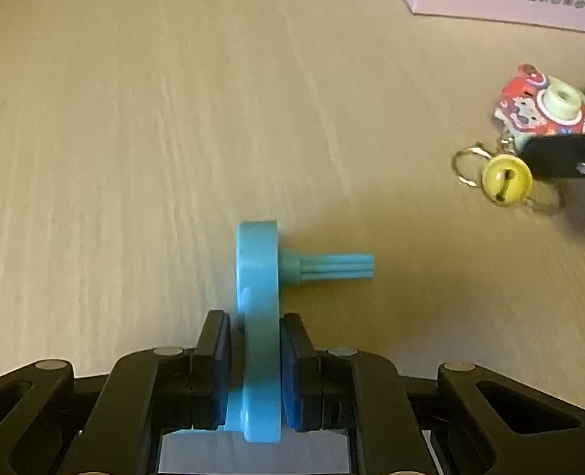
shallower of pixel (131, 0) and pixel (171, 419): Pixel (171, 419).
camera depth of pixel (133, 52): 25.7 centimetres.
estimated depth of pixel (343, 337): 17.6 centimetres.
